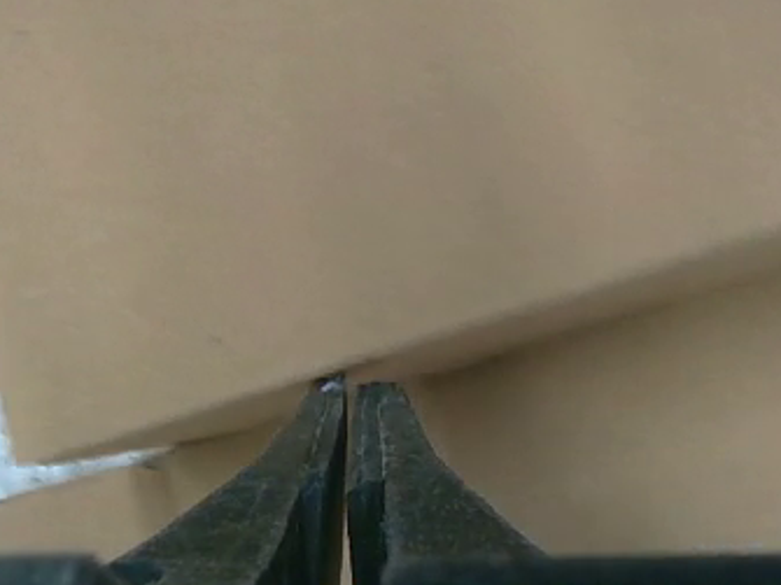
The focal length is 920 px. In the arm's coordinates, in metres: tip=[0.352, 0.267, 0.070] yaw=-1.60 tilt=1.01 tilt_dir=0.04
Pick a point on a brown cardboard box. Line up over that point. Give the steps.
Brown cardboard box: pixel (423, 45)
Spot straight below the gripper: (351, 396)
Gap right in the picture ~ 0.012 m
Gap up in the picture ~ 0.055 m
Picture right, in the arm's axes = (cos(yaw), sin(yaw)) = (cos(-1.60), sin(-1.60)) = (-0.029, -1.000)
Picture up, in the arm's axes = (-sin(yaw), cos(yaw)) = (1.000, -0.029)
Move = gap right * picture right + gap up * picture up = 0.012 * (-0.029, -1.000) + 0.055 * (1.000, -0.029) = (0.055, -0.014) m
New position = tip + move = (0.352, 0.267) + (0.055, -0.014) = (0.407, 0.253) m
Distance to move = sqrt(0.055**2 + (-0.014)**2) = 0.057 m
Already lined up (within 0.02 m)? 0.057 >= 0.02, so no
